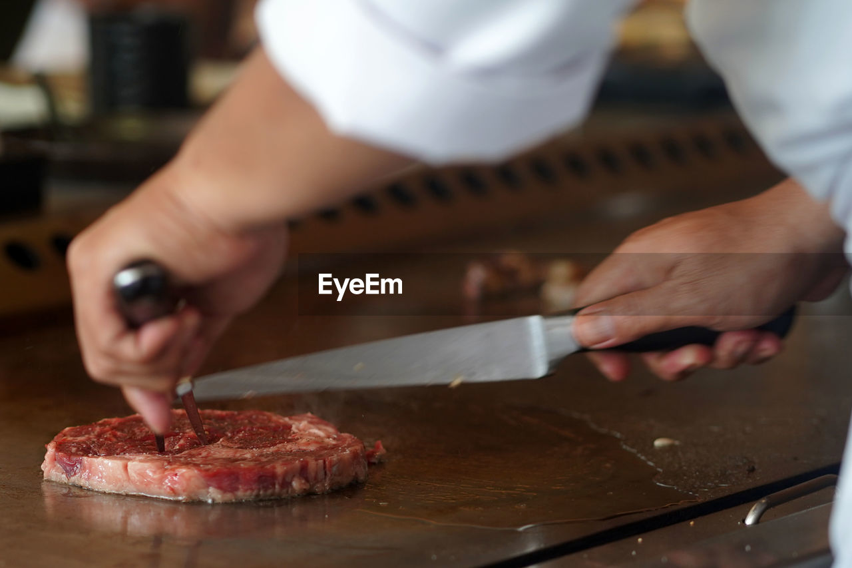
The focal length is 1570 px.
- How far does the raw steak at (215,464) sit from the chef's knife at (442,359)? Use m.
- The distance from the chef's knife at (442,359) to the raw steak at (215,464) is 0.140 m.
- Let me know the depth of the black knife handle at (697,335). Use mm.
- The distance from the camera to the black knife handle at (697,335) is 868 mm.
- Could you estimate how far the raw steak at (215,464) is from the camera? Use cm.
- The camera sees the raw steak at (215,464) at a depth of 80.5 cm.
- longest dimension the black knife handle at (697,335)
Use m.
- The maximum extent of the black knife handle at (697,335) is roughly 0.116 m.
